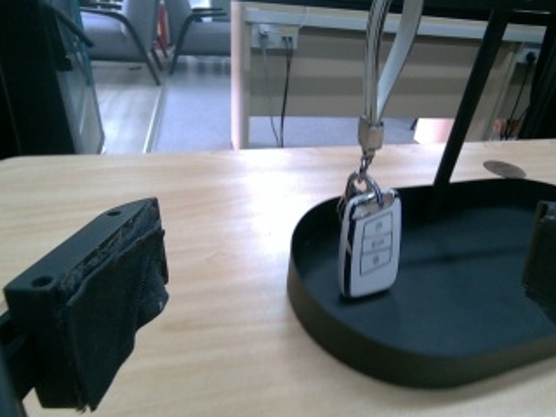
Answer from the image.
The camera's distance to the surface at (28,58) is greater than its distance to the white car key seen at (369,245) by 83.6 centimeters.
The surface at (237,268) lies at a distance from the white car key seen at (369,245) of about 9.6 centimeters.
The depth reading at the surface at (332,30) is 140.1 centimeters.
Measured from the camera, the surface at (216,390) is 18.9 centimeters away.
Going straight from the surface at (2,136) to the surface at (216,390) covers 114.8 centimeters.
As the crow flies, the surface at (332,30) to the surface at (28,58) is 98.2 centimeters.
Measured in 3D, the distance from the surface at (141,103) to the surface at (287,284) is 261.2 centimeters.
